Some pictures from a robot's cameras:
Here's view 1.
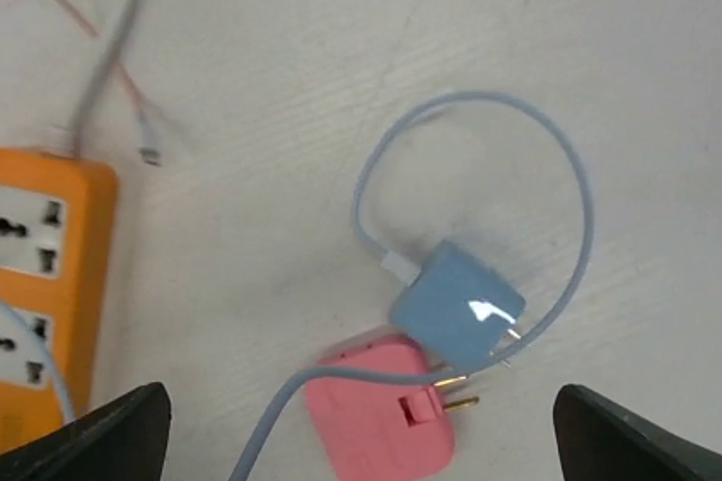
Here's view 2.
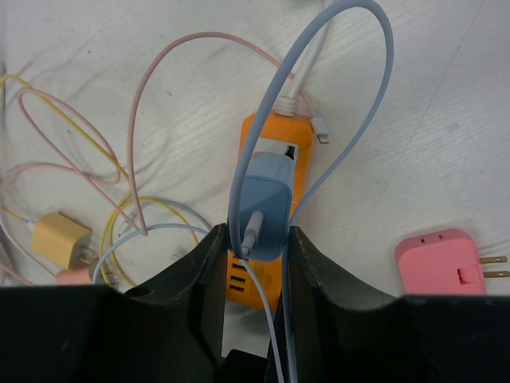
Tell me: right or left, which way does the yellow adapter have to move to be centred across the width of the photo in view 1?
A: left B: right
B: right
